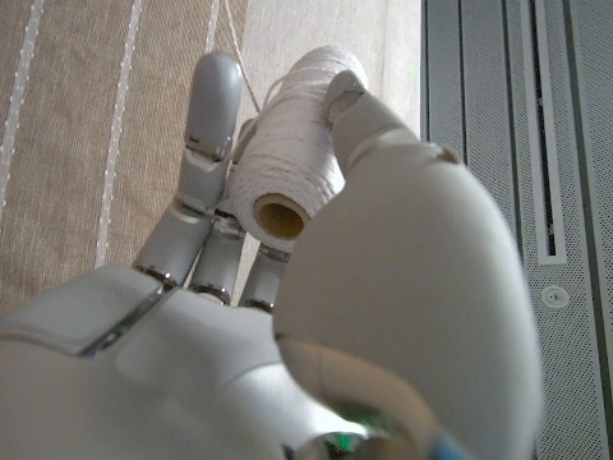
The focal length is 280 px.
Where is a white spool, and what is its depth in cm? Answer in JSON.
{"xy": [287, 178], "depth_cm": 10.1}
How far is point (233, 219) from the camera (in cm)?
12.1
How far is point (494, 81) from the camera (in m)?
1.10
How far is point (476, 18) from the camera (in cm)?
117.5
